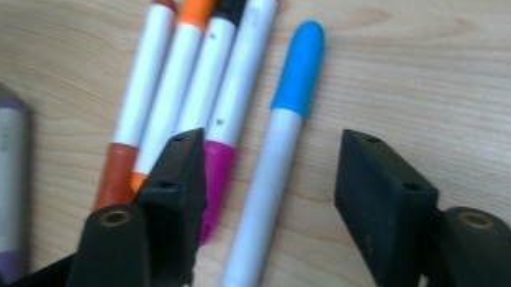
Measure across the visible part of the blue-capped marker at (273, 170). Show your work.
Actual size ≈ 1.3 cm
Opposite edges: (257, 166), (287, 174)
Apparent size = √((287 - 257)² + (174 - 166)²) = 31 px
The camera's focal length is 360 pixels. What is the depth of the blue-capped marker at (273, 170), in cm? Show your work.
Depth = focal length · actual size / apparent size = 360 · 1.3 / 31 = 15.1 cm
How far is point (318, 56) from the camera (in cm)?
16.5
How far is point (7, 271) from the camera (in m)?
0.174
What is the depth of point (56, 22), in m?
0.236
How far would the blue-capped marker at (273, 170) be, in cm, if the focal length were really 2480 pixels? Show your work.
Depth = focal length · actual size / apparent size = 2480 · 1.3 / 31 = 104.0 cm
